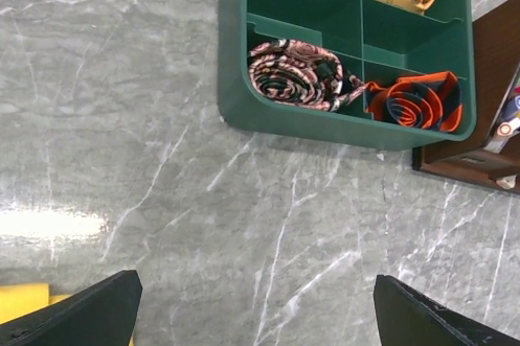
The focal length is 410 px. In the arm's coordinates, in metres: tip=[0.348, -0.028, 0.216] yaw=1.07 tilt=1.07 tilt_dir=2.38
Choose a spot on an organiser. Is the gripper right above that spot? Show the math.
Organiser: at (382, 42)
Going straight down, the gripper lands at: (158, 283)
Offset right in the picture: about 0.216 m
Offset up in the picture: about 0.259 m
Picture right, in the arm's axes = (cos(yaw), sin(yaw)) = (cos(1.07), sin(1.07)) = (0.480, 0.877)
Picture up, in the arm's axes = (-sin(yaw), cos(yaw)) = (-0.877, 0.480)
Move = offset right * picture right + offset up * picture up = 0.216 * (0.480, 0.877) + 0.259 * (-0.877, 0.480) = (-0.123, 0.314) m
Goal = tip + move = (0.348, -0.028) + (-0.123, 0.314) = (0.225, 0.286) m
Distance to move = sqrt((-0.123)^2 + 0.314^2) = 0.337 m
Lined up (within 0.02 m)? 0.337 >= 0.02, so no
